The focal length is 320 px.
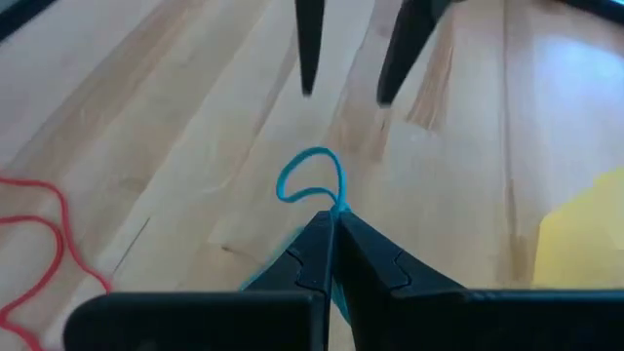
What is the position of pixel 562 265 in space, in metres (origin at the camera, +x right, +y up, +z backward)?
(0.147, -0.054, -0.184)

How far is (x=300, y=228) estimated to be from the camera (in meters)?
0.192

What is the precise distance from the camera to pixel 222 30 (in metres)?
0.260

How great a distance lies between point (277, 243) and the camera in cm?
18.5

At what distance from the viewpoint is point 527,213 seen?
0.229m

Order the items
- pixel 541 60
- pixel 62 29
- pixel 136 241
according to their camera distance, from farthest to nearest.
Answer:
pixel 541 60 → pixel 62 29 → pixel 136 241

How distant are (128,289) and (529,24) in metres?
0.452

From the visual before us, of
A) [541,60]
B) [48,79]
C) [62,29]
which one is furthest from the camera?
[541,60]

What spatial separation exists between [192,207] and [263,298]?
0.164 meters

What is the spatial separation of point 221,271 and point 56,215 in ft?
0.309

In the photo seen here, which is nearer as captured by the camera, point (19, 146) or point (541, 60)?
point (19, 146)

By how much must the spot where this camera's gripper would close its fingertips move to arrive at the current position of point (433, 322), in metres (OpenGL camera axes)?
(0.008, -0.003, 0.063)

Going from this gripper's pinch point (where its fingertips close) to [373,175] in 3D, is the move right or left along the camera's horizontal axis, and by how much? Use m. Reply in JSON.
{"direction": "right", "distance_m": 0.034}

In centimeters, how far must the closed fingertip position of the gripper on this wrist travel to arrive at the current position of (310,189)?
9.7

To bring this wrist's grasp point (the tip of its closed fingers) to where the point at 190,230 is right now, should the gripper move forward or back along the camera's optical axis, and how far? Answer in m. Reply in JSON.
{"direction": "forward", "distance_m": 0.070}

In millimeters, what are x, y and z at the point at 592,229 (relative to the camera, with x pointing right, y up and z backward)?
(158, -31, -176)

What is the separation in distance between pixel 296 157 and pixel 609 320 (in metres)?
0.186

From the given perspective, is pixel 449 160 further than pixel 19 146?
Yes

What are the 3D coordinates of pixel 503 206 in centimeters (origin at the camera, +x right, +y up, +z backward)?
(13.9, -2.4, -22.8)

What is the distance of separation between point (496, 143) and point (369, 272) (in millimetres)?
235

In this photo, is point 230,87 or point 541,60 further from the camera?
point 541,60

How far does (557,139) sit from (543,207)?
77 mm

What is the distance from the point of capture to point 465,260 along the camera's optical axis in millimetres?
202

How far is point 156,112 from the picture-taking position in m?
0.211

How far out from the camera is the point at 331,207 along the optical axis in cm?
20.2

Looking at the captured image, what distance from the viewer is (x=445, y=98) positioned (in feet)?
0.884

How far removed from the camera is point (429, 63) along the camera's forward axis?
0.947ft
